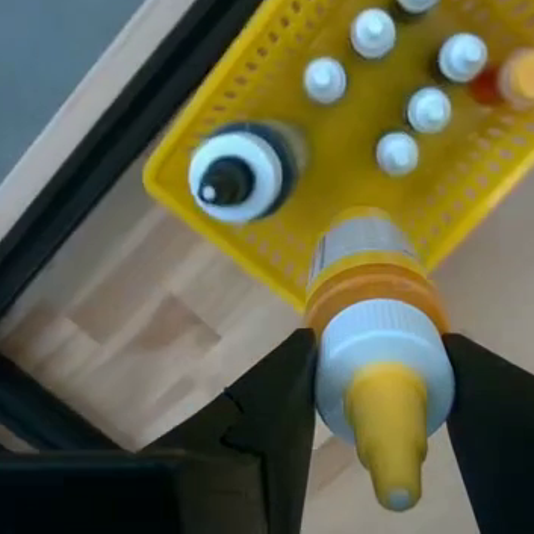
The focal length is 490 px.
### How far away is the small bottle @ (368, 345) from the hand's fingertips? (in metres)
Approximately 0.019m

